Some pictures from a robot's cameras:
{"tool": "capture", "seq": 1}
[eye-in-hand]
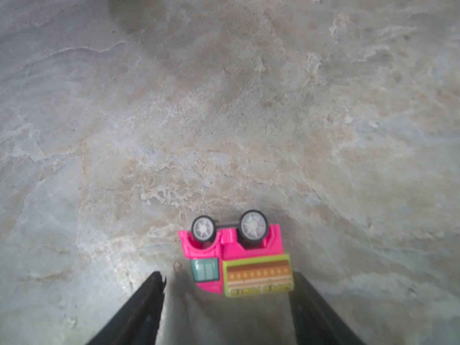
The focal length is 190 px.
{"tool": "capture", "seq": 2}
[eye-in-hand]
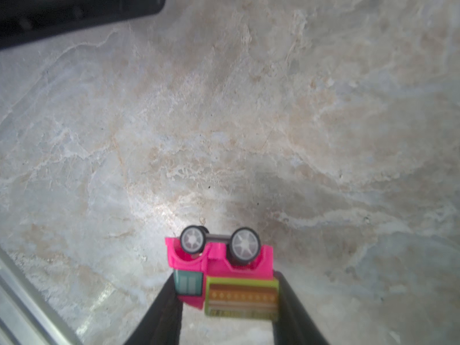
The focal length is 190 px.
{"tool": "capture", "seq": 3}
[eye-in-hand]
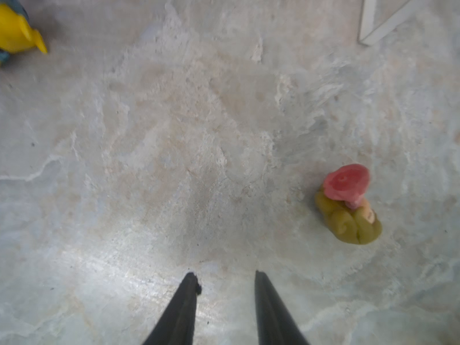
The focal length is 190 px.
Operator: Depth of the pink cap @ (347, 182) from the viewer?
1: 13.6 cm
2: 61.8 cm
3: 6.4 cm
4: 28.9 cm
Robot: 1
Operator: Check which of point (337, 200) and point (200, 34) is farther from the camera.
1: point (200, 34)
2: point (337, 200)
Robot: 1
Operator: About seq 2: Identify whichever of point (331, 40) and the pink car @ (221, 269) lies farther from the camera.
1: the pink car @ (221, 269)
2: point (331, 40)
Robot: 2
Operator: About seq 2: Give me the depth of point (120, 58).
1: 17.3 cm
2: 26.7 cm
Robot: 1
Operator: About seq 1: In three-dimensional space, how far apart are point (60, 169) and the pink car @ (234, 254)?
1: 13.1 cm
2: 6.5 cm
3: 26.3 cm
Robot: 1
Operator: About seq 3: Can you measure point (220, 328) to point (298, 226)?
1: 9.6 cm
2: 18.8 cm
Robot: 1
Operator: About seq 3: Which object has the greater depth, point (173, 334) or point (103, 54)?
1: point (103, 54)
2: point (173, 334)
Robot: 1
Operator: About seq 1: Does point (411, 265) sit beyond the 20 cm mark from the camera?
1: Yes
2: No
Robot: 2
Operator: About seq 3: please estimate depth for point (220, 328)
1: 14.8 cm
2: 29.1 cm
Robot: 1
